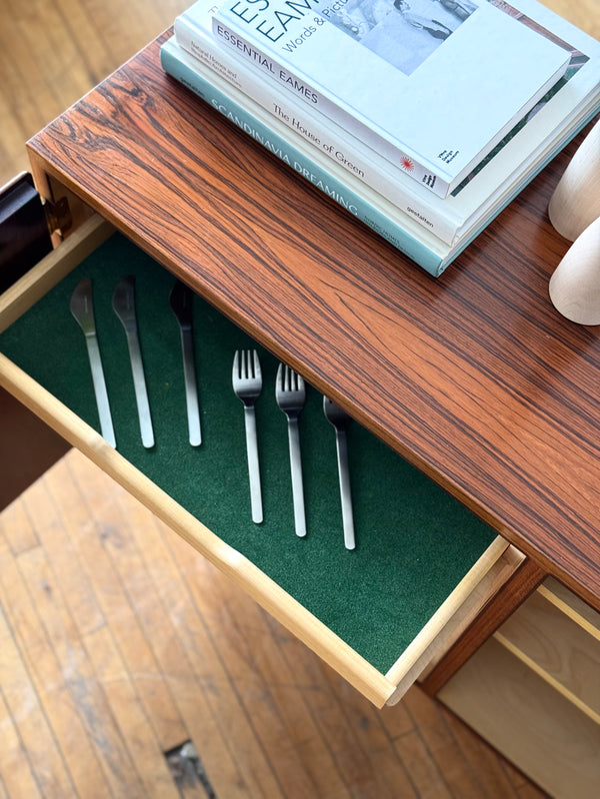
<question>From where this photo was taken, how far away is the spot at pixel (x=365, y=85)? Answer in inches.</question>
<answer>51.1 inches</answer>
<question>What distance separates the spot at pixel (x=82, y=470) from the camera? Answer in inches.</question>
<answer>73.4 inches</answer>
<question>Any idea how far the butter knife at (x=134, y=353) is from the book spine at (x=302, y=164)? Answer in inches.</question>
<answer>10.4 inches</answer>
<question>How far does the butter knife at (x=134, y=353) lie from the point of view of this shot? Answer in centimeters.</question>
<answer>144.6 centimeters</answer>
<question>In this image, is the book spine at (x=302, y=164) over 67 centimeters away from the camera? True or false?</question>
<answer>true</answer>
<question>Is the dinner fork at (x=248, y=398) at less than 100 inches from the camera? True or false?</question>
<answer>true</answer>
